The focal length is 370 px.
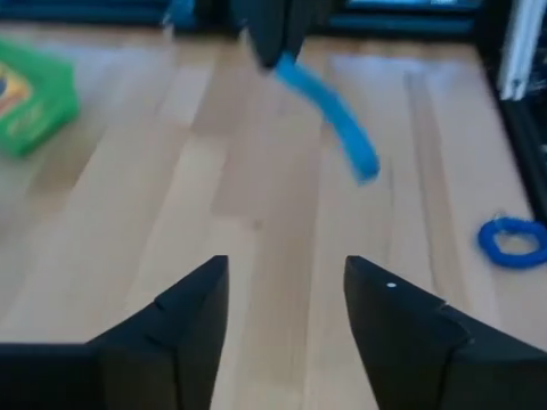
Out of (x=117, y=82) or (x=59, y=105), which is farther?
(x=117, y=82)

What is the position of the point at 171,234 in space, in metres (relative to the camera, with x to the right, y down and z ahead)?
(-0.090, 0.025, 0.319)

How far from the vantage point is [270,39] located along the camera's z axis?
122 mm

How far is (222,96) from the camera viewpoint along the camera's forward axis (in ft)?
1.419

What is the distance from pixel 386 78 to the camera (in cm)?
45.2

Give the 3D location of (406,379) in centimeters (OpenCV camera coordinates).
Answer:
(2.6, 3.4, 7.3)

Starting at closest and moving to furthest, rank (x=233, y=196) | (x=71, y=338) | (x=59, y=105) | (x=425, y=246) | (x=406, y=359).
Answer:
(x=406, y=359), (x=71, y=338), (x=425, y=246), (x=233, y=196), (x=59, y=105)

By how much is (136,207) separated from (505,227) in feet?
1.054

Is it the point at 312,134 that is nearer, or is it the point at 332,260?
the point at 332,260

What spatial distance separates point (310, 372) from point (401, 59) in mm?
396

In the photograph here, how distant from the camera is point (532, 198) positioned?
13.58 inches

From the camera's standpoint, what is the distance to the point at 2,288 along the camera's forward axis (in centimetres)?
28.6

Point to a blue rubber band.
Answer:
(331, 105)

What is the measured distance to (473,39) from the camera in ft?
1.602

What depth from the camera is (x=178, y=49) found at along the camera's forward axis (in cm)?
49.1

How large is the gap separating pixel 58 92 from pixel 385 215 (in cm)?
35.5

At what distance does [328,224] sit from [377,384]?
24.3 centimetres

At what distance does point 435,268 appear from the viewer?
11.91 inches
